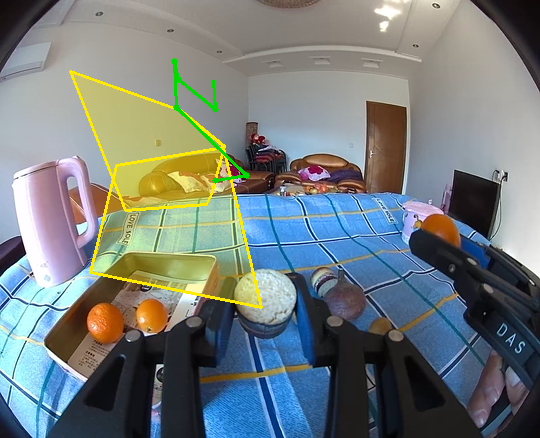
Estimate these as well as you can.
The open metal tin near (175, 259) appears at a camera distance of 259 mm.
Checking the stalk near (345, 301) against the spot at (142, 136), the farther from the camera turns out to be the spot at (142, 136).
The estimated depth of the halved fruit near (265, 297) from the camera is 101 mm.
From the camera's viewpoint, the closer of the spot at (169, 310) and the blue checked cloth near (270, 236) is the spot at (169, 310).
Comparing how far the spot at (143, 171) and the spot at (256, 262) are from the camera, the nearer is the spot at (256, 262).
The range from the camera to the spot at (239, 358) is 164 mm.
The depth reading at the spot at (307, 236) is 401 mm.
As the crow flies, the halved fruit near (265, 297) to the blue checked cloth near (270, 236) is 286 mm.
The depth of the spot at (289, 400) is 120 mm.
